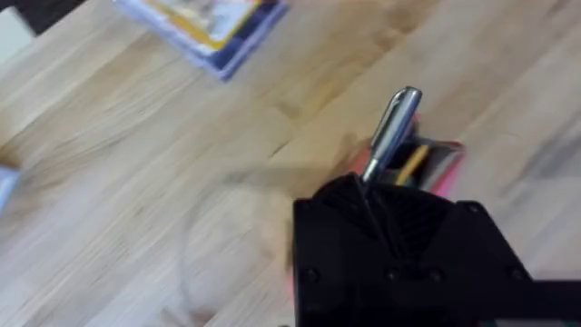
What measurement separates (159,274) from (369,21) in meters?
0.403

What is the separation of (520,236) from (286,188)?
281 mm

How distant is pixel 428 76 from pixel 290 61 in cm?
17.6

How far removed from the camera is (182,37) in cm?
38.4

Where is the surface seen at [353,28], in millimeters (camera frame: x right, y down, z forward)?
(85, -179, 428)

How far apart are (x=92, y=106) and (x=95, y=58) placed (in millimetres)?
64

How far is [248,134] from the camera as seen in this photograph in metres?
0.403

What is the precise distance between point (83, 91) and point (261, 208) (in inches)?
10.45

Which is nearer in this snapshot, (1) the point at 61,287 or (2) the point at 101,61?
(1) the point at 61,287

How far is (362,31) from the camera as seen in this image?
16.83 inches

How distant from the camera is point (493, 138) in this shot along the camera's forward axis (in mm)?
407

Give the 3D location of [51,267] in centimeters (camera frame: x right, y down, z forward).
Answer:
(-26.6, 11.3, 37.2)

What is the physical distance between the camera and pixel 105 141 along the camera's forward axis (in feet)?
1.308

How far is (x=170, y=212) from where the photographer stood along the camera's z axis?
385mm

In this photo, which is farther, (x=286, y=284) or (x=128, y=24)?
(x=128, y=24)

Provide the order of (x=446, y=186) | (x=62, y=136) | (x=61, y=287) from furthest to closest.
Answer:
(x=62, y=136), (x=61, y=287), (x=446, y=186)

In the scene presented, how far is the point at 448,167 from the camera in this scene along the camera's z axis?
0.316m

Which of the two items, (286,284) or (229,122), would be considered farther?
(229,122)

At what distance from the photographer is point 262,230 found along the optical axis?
384mm

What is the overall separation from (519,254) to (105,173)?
1.624 feet

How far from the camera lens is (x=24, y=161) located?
393 mm

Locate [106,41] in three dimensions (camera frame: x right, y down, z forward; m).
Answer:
(-0.231, -0.160, 0.421)

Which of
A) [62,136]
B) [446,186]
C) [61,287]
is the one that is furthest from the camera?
[62,136]
